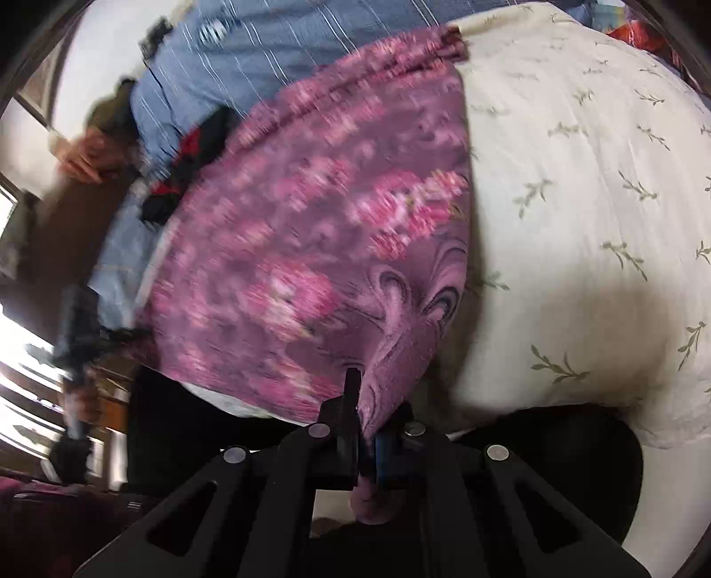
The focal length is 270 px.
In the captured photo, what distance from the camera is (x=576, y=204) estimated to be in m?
0.092

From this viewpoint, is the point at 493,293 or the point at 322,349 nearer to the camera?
the point at 493,293

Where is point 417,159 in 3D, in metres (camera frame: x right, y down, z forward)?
(0.035, -0.086, 0.144)

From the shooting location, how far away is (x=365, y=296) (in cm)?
13.7

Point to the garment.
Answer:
[311,222]

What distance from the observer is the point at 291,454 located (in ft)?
0.223

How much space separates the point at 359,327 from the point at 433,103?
0.170 m

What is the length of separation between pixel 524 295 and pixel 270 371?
0.494ft

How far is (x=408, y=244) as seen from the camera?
5.08 inches

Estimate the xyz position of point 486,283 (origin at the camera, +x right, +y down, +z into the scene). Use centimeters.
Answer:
(5.4, -0.9, 10.8)

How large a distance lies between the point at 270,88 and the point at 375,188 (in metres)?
0.499

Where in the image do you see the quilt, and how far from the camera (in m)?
(577,199), 0.092 m

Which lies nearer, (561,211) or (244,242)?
(561,211)

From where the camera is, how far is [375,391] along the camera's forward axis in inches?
3.49

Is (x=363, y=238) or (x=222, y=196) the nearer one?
(x=363, y=238)

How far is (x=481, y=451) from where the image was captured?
7.1 centimetres

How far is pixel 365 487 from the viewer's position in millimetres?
82

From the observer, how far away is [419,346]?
3.67 inches

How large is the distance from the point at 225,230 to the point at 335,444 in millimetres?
248
